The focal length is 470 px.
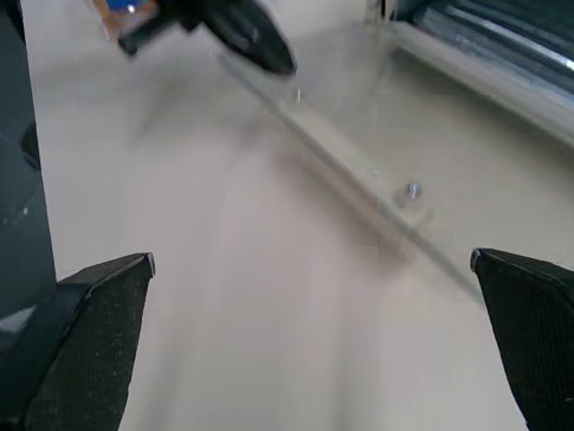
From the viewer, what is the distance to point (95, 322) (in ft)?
0.24

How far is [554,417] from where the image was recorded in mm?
71

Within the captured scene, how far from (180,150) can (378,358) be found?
0.634ft

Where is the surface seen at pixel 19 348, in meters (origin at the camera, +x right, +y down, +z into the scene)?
(-0.036, 0.018, 0.063)

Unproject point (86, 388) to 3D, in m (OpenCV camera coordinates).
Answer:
(-0.029, 0.026, 0.068)

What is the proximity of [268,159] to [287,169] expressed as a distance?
1.7 centimetres

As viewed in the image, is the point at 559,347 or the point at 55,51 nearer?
the point at 559,347

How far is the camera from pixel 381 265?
251mm

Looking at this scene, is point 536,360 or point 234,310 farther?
point 234,310

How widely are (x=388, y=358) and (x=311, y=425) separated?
4.7 cm

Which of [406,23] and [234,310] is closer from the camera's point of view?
[234,310]

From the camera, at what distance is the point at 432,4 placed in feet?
1.19

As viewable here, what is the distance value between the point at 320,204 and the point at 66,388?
227mm

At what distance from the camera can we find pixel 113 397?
0.260ft

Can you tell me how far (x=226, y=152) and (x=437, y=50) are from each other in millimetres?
165

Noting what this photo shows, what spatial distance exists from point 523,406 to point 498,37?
0.32 metres

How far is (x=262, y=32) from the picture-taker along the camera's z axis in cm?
28.8

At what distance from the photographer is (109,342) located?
0.08 metres

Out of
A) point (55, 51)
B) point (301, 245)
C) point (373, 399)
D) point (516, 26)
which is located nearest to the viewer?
point (373, 399)

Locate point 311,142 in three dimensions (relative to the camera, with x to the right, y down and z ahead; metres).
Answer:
(0.016, -0.048, 0.307)

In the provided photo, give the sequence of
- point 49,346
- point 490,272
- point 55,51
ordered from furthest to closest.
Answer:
point 55,51, point 490,272, point 49,346

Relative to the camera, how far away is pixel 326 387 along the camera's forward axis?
21.3 centimetres

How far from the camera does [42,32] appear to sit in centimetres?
45.4
